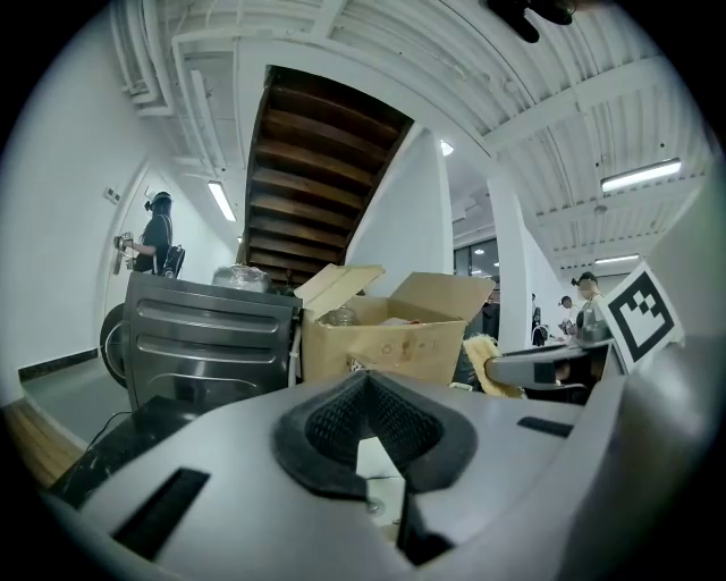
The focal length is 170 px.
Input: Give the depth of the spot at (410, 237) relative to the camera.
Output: ~124.6 centimetres.
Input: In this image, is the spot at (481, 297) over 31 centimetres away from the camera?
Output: Yes.
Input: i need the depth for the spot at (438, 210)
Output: ~100.7 centimetres.
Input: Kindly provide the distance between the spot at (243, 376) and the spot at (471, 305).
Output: ~83.8 centimetres.
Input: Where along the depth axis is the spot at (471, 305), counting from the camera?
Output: ~63.1 centimetres.
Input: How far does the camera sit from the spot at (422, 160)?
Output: ~119.3 centimetres.
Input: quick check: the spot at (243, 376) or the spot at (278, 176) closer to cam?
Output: The spot at (243, 376).
